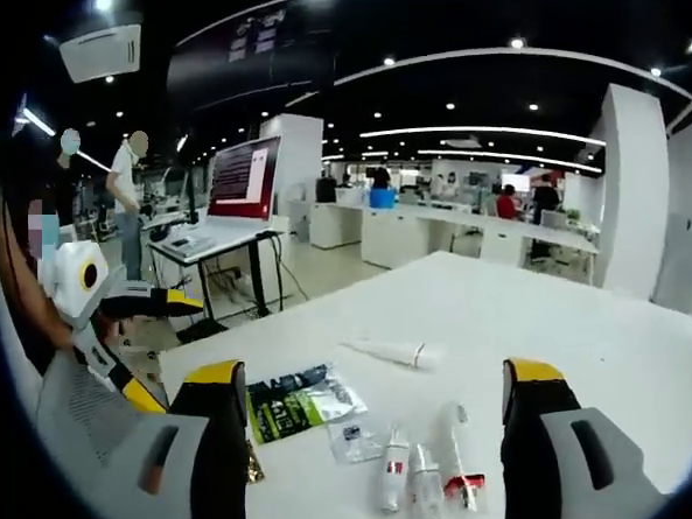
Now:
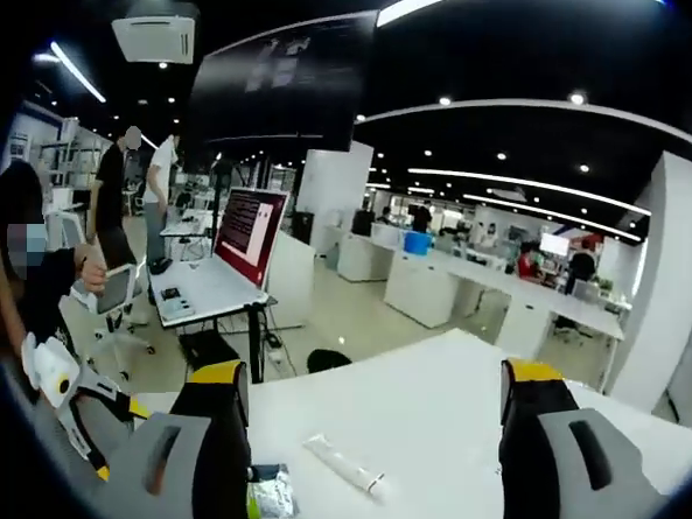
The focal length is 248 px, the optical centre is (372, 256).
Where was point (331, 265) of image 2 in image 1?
[303, 238]
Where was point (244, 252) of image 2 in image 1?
[243, 197]
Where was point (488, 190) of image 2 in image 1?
[442, 142]
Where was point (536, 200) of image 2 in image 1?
[491, 144]
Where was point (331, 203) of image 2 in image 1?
[292, 179]
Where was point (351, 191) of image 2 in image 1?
[308, 164]
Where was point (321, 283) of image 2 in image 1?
[297, 257]
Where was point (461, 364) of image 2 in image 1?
[453, 272]
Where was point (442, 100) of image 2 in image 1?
[386, 61]
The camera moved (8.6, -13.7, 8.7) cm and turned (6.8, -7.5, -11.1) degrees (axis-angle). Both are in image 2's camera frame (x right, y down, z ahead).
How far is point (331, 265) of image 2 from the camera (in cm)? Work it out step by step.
Match in image 1: (303, 238)
Lens distortion: small
With the camera's turn undone = (303, 238) rotated by (-6.8, 7.5, 11.1) degrees = (339, 258)
Disparity in x = 339 − 331 = 8 px, too small to triangulate
Estimated depth ≈ 445.6 cm
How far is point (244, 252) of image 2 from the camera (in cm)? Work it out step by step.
Match in image 1: (243, 197)
Lens distortion: too large to triangulate
Estimated depth ≈ 57.4 cm
